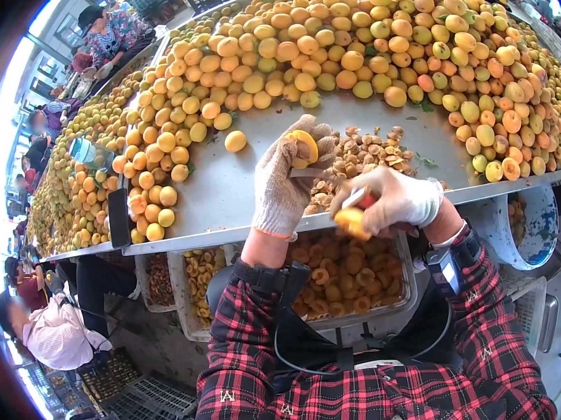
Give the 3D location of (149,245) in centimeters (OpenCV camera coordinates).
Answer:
(-32.7, 8.5, 45.7)

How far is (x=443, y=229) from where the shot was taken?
0.686ft

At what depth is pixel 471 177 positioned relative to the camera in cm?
33.7

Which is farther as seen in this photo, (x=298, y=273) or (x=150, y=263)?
(x=150, y=263)

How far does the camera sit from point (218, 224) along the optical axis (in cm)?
46.3

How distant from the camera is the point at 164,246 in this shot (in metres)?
0.440

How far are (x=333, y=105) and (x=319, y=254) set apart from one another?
1.292ft

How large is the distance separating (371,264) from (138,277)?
1.140 meters

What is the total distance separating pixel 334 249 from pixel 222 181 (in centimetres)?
34.3

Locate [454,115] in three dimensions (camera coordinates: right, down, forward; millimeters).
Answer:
(376, -215, 326)

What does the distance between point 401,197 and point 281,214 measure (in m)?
0.143

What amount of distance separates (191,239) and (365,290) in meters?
0.430

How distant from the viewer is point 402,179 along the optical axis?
8.42 inches

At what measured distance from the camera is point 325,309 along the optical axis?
0.518 meters

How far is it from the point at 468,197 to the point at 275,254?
0.358 metres

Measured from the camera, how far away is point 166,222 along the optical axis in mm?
485

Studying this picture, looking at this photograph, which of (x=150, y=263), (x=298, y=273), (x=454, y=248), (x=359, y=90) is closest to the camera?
(x=454, y=248)

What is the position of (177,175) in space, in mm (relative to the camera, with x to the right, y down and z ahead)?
(-262, -86, 498)

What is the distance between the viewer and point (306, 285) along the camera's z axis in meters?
0.558

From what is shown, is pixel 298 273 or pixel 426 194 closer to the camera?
pixel 426 194

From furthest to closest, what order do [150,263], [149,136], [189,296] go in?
[150,263] > [189,296] > [149,136]

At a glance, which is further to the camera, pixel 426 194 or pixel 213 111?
pixel 213 111

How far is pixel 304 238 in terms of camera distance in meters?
0.692
